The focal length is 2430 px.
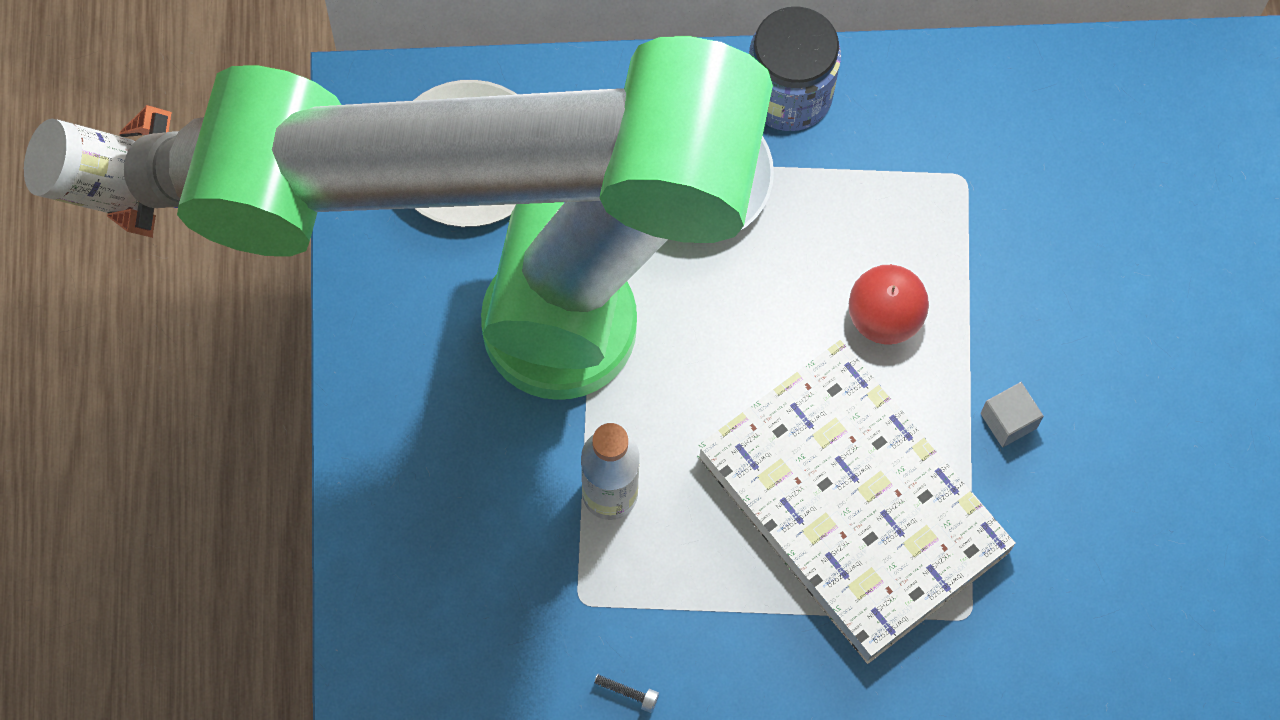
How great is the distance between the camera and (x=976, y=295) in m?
2.243

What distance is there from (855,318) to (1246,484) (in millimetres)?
382

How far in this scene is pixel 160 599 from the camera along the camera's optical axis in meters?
2.924

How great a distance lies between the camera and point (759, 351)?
2.220m

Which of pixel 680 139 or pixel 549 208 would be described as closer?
pixel 680 139

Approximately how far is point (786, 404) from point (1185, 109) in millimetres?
499

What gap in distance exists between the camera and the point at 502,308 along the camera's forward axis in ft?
6.804

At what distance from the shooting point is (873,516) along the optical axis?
7.001ft

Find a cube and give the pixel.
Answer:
(1011, 414)

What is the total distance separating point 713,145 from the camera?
5.717 feet

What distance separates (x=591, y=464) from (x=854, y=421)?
0.259 m

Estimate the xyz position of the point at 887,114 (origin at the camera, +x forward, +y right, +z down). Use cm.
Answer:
(230.4, 23.5, -23.3)

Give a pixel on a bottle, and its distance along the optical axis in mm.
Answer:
(78, 166), 2031 mm

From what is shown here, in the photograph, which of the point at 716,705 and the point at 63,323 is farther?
the point at 63,323

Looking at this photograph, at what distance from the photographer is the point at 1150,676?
6.966 ft

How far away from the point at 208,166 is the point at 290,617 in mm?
1134

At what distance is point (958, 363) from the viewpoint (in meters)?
2.219

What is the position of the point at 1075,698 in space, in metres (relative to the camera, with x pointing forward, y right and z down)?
(2.116, 0.380, 0.295)
